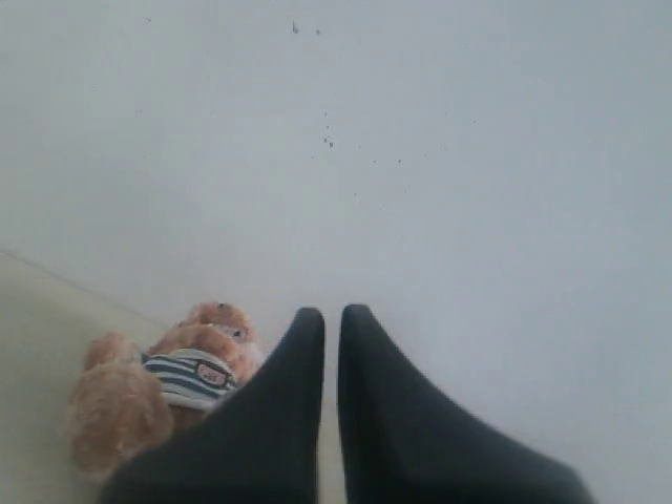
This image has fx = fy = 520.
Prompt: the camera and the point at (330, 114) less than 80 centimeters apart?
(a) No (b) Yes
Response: (b) Yes

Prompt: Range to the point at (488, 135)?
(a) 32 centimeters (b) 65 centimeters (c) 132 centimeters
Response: (b) 65 centimeters

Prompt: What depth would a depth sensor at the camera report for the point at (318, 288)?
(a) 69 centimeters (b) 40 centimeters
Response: (a) 69 centimeters

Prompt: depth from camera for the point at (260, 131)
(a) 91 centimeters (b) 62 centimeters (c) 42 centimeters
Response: (b) 62 centimeters

